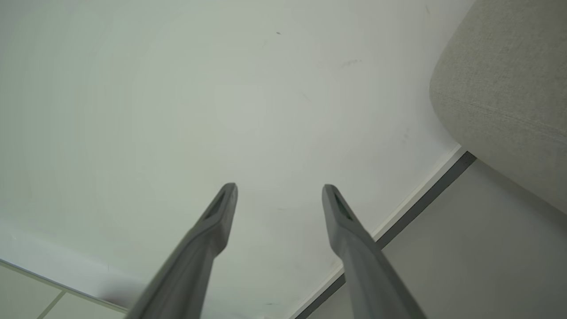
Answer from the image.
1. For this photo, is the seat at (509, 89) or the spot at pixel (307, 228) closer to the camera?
seat at (509, 89)
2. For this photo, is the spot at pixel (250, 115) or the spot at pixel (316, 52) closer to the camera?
spot at pixel (316, 52)
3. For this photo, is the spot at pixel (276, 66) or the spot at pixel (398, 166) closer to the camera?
spot at pixel (276, 66)
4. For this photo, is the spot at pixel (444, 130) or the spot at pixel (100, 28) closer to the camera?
spot at pixel (100, 28)
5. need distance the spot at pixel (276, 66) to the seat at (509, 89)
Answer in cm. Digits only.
39.4
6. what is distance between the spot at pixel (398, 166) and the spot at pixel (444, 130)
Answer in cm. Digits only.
13.7
